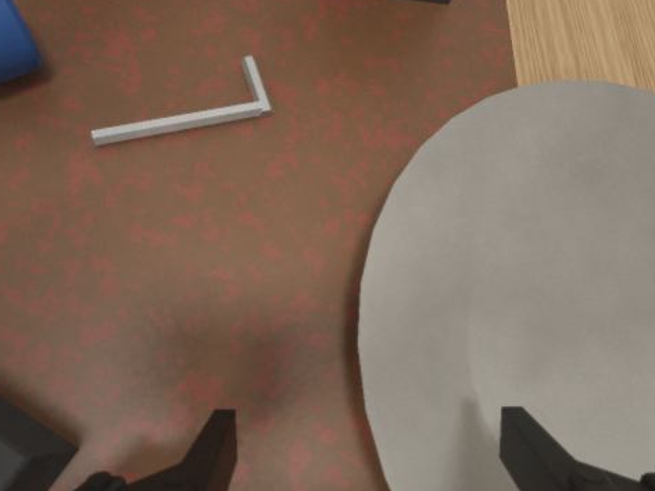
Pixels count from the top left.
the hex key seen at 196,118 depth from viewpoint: 6.8in
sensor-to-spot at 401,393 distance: 5.6in
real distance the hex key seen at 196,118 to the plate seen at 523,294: 5.0in
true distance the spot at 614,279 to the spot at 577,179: 1.5in
